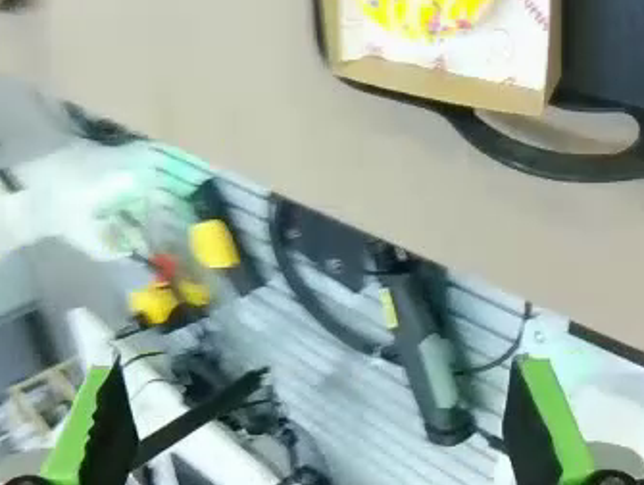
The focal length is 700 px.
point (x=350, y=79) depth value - 14.2 in.
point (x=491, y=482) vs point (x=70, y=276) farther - Point (x=70, y=276).
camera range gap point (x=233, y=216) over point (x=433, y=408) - 8.1 in.
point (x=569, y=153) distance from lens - 11.4 in.
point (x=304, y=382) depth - 34.0 in.
